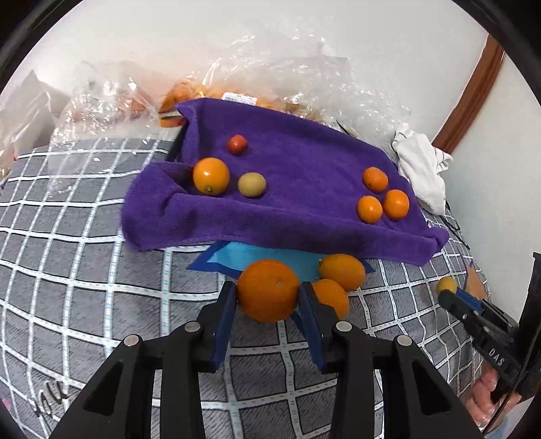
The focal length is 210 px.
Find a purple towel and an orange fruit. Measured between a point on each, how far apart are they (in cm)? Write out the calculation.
Purple towel: pixel (312, 166), depth ≈ 26.4 cm
Orange fruit: pixel (267, 287), depth ≈ 11.2 cm
Gap across the image ≈ 13.4 cm
Depth gap = 26.4 - 11.2 = 15.2 cm
Straight-line distance = √(gap across the image² + depth gap²) = √(13.4² + 15.2²) = 20.3 cm
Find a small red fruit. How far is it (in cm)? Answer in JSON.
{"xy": [237, 144], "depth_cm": 21.7}
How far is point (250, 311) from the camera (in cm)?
11.5
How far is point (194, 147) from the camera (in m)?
0.185
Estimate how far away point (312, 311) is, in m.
0.089
